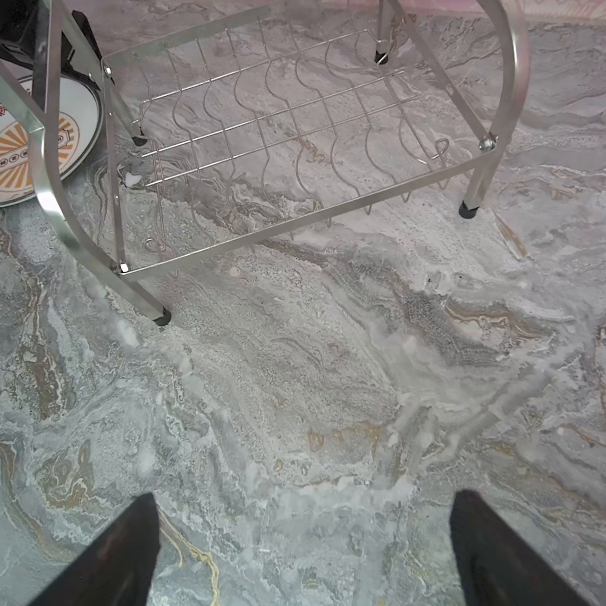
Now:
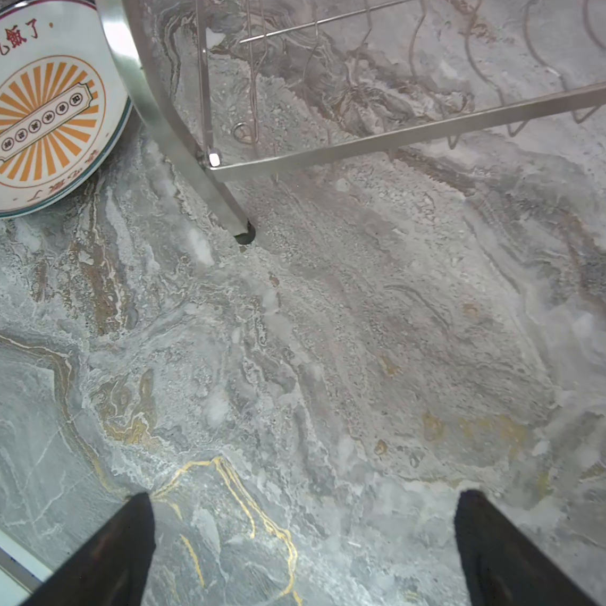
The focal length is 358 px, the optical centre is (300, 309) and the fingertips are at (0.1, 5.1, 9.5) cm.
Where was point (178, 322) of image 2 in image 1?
[111, 396]
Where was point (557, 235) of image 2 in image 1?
[385, 285]
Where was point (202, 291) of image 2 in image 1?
[130, 367]
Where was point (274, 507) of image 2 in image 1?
[197, 535]
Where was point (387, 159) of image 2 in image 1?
[265, 249]
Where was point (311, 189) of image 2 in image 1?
[211, 277]
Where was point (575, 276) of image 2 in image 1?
[400, 311]
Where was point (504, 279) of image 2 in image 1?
[354, 322]
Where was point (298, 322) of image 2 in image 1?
[208, 379]
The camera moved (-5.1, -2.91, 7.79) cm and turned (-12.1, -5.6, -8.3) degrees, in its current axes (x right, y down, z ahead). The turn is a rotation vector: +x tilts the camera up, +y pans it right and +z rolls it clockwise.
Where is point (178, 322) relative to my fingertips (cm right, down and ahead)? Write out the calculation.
Match in image 1: (111, 396)
Lens distortion: small, but non-square pixels can throw off triangulation
Depth by eye ≈ 26.2 cm
Right of the camera = (x - centre x) * depth / focal length = (178 - 300) * 26.2 / 358 = -8.9 cm
Down from the camera = (y - centre y) * depth / focal length = (322 - 309) * 26.2 / 358 = 1.0 cm
Offset = (right, down, depth) - fingertips = (-8.9, 1.0, 26.2) - (0.1, 5.1, 9.5) = (-9.0, -4.1, 16.7) cm
If I closed now, would that point be between the fingertips? no
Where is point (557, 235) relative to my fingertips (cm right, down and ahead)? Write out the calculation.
Match in image 1: (385, 285)
Lens distortion: small
Without the rotation = (385, 285) rotated by (12.1, 5.6, 8.3) degrees = (435, 221)
Parallax in x = 435 - 557 = -122 px
Pixels from centre = 435 - 300 = 135 px
Depth = (focal length * move right - pixels from centre * move ahead) / parallax = (358 * (-5.1) - 135 * 7.79) / (-122) = (-1825.8 - 1051.65) / (-122) = -2877.45 / (-122) = 23.6 cm
Right of the camera ≈ 16.9 cm
Down from the camera ≈ -4.6 cm
Offset = (right, down, depth) - fingertips = (16.9, -4.6, 23.6) - (0.1, 5.1, 9.5) = (16.8, -9.7, 14.1) cm
If I closed now, would that point be between the fingertips? no
